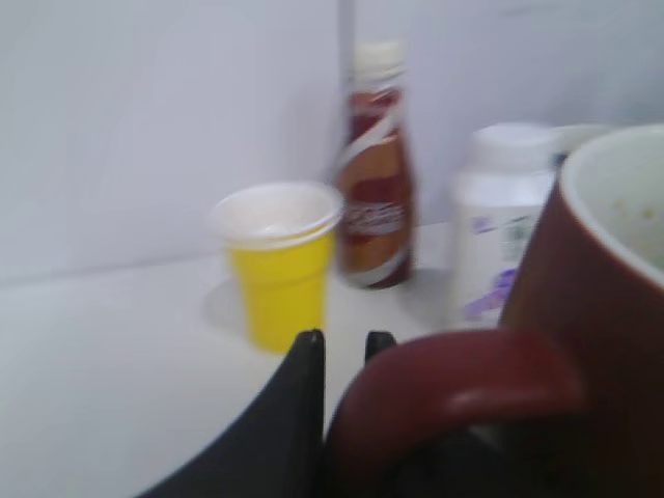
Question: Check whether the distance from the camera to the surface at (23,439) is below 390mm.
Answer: Yes.

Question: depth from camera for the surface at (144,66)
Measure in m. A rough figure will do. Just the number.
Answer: 0.35

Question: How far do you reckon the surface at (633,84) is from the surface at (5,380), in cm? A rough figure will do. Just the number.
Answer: 52

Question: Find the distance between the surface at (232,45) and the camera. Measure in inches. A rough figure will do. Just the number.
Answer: 14

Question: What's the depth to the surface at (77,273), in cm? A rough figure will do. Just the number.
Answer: 41

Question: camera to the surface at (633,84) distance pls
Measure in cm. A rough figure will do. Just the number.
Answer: 44

